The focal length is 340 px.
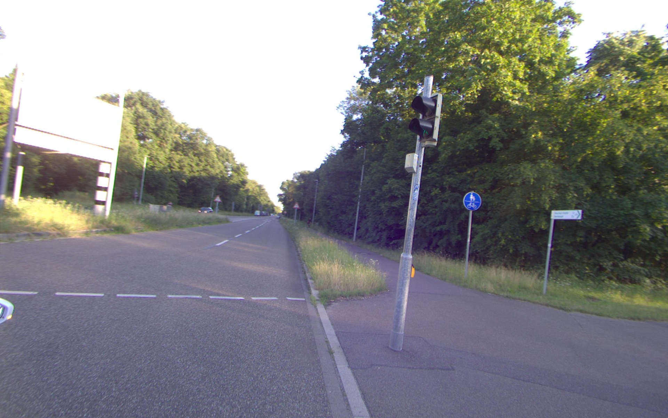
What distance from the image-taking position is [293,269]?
10.7 metres

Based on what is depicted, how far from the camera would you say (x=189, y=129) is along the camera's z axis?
7990 cm

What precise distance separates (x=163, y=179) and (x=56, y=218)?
195ft

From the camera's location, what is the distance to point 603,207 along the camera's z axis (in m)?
14.0

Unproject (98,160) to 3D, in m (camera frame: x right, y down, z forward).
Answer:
(-9.08, -2.12, 13.15)

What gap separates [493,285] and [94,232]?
1305 centimetres

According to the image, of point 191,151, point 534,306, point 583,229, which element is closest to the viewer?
point 534,306

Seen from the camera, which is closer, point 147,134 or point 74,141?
point 74,141

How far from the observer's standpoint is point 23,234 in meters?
8.67

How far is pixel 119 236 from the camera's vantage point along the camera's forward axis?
39.4 feet

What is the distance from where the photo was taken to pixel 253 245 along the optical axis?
16634 millimetres

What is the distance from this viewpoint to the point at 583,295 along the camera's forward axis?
464 inches

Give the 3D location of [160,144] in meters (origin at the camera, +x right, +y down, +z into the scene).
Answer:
(-39.94, -16.10, 78.16)

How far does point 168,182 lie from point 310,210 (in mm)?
30172

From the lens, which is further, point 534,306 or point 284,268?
point 284,268

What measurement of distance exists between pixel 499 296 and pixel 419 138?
278 inches

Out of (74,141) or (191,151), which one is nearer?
(74,141)

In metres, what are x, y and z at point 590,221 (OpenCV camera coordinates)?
(10.35, 0.13, 13.92)

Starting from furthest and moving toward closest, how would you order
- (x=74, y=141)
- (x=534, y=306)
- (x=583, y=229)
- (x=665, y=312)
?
1. (x=583, y=229)
2. (x=74, y=141)
3. (x=665, y=312)
4. (x=534, y=306)

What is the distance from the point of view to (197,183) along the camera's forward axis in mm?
78424

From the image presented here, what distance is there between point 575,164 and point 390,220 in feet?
34.5

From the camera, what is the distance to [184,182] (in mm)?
77398

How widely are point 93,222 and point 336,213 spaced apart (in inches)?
1057
